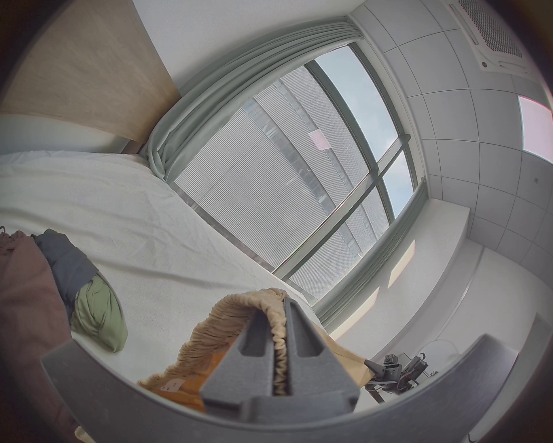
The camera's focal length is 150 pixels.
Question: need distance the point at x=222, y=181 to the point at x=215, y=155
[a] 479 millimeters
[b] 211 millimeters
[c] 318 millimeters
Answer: b

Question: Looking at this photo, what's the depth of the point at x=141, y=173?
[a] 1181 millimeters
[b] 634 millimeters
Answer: b

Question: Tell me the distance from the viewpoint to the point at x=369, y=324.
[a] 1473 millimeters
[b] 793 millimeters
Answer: a

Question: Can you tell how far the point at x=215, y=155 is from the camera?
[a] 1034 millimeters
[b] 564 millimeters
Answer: a

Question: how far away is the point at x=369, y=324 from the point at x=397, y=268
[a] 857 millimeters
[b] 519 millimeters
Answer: a

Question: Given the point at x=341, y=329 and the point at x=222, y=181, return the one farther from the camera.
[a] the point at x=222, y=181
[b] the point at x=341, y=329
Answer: b

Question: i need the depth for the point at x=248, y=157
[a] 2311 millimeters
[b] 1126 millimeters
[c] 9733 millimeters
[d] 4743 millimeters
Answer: b

